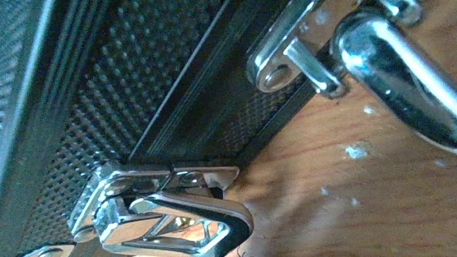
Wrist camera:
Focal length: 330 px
(1) Were this image turned on its side clockwise, would the silver latch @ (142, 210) be shown below or above the silver handle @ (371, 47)? Format: JSON
Solution: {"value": "above"}
(2) If someone who confuses left with right were asked to point at the object on the right here, which would they point at, the silver handle or the silver latch? Format: JSON
Solution: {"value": "the silver latch"}
(3) Plotting raw top-origin pixel (x, y) centers on a standard y-up chart, which point sits nearer the chart's top, the silver latch or the silver handle? Format: JSON
Solution: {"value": "the silver latch"}
